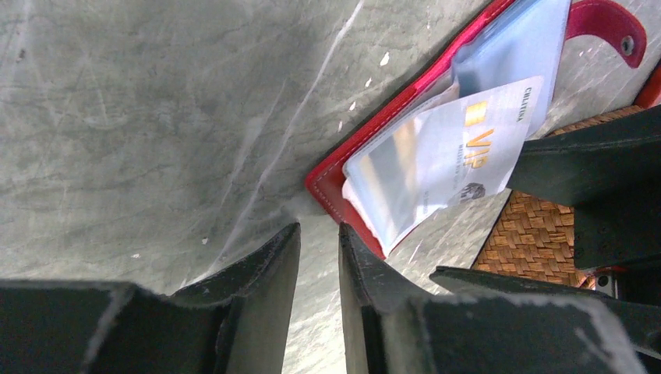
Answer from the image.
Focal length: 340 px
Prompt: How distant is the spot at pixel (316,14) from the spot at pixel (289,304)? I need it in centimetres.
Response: It's about 11.1 cm.

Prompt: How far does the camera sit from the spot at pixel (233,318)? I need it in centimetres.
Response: Close to 6.0 cm.

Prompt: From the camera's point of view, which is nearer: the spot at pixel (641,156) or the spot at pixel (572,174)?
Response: The spot at pixel (641,156) is the nearer one.

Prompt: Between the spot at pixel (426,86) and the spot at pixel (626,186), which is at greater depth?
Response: That would be the spot at pixel (626,186).

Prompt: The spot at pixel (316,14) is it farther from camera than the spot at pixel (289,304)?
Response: No.

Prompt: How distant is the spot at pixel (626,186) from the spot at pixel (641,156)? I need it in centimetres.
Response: About 2.5 cm.

